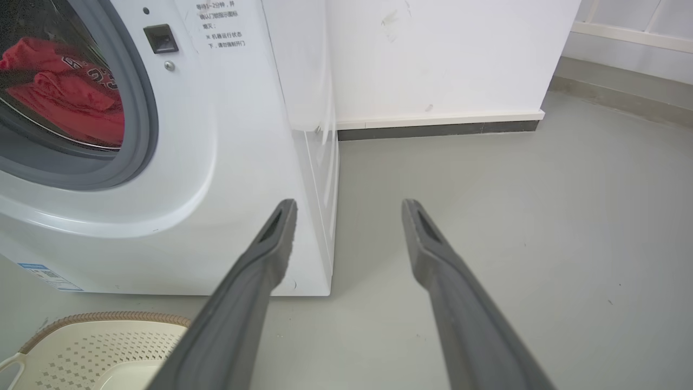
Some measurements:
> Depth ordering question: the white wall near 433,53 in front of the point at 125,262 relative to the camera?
No.
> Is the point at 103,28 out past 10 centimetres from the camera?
Yes.
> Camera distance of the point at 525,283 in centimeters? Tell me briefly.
Roughly 51.8 centimetres from the viewpoint.
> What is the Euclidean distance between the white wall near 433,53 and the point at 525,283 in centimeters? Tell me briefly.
About 62.3 centimetres apart.
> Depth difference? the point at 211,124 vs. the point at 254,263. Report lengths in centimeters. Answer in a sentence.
The point at 211,124 is 18.5 centimetres farther back.
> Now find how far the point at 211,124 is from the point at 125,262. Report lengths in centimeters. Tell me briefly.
Straight line: 35.6 centimetres.
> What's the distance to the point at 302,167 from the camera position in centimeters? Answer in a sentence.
It's about 31.3 centimetres away.
